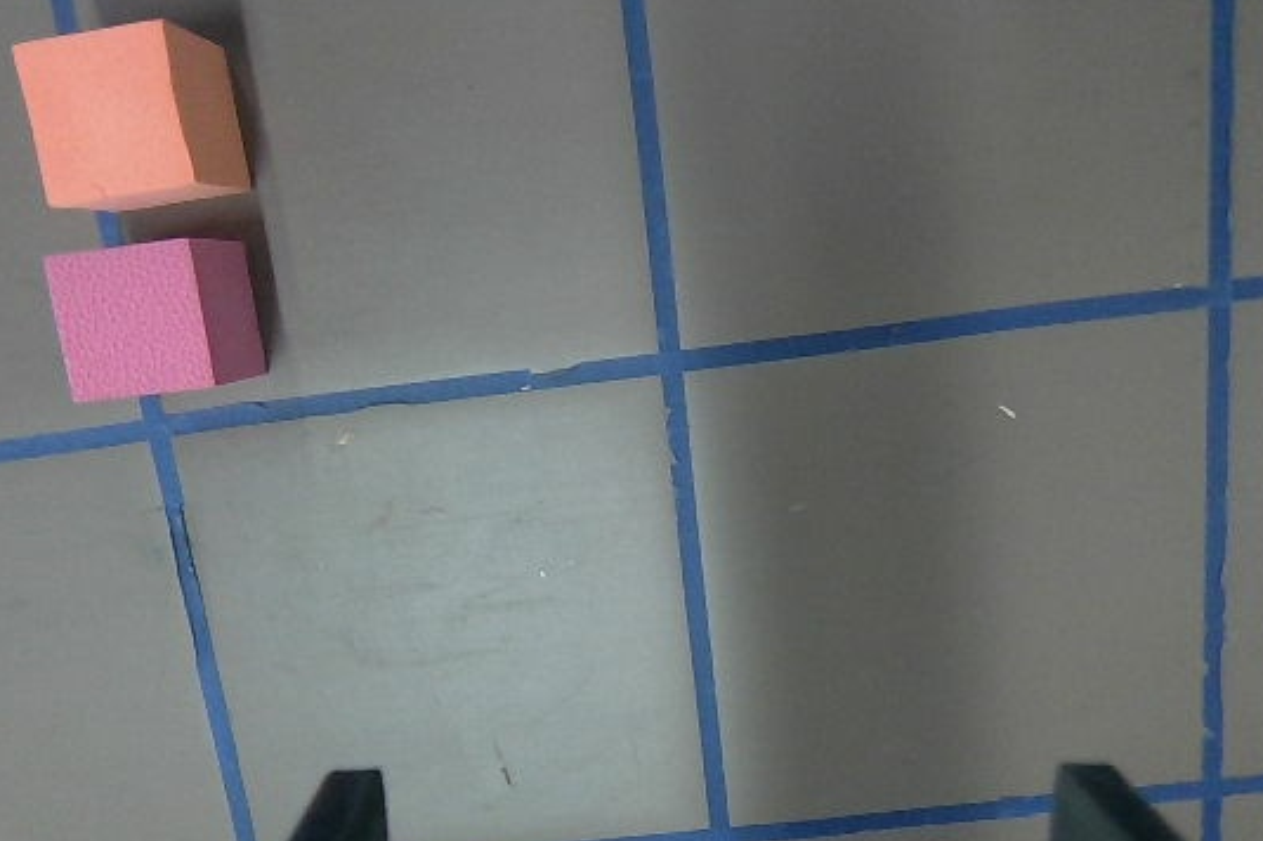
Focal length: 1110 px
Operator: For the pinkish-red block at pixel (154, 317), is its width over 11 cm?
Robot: no
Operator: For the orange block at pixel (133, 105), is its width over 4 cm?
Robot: yes
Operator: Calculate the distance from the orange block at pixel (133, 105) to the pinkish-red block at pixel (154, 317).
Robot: 8.0 cm
